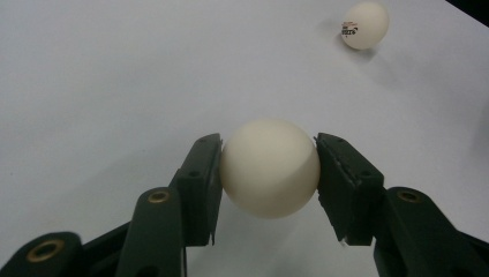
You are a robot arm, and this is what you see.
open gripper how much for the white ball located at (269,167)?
~0.035 m

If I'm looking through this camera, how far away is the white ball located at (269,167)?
~0.084 m

